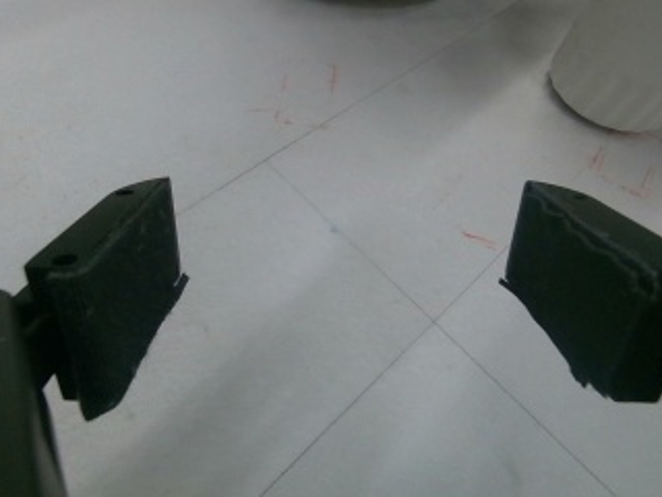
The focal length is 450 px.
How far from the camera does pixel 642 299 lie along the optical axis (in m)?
0.07

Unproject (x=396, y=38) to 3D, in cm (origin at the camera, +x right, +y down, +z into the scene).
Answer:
(3.3, -10.9, 23.2)

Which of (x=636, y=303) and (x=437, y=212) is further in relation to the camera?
(x=437, y=212)

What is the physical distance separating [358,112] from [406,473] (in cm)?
14.7

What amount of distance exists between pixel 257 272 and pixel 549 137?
151 mm

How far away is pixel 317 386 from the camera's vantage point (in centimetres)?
14.1

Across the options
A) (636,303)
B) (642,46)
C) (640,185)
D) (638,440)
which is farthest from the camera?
(640,185)

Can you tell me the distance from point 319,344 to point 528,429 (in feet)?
0.23

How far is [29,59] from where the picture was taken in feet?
0.63

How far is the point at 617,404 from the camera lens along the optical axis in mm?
151

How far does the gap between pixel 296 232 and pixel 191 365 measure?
0.06 meters

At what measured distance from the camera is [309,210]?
17.4 centimetres

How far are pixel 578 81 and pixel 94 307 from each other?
22.1 cm

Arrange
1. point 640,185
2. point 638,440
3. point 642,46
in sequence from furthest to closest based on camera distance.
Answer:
1. point 640,185
2. point 642,46
3. point 638,440

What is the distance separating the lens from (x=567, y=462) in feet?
0.46

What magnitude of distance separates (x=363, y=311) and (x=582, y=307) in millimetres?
82

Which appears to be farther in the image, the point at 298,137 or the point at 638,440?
the point at 298,137

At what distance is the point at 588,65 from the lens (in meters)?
0.20

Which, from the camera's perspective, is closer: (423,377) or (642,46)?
(423,377)

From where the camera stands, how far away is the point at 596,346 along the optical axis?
0.08 metres

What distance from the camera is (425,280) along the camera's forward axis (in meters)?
0.17

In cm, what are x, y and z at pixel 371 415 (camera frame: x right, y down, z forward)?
(1.2, 5.1, 13.8)

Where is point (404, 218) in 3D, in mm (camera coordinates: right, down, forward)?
(29, -12, 178)
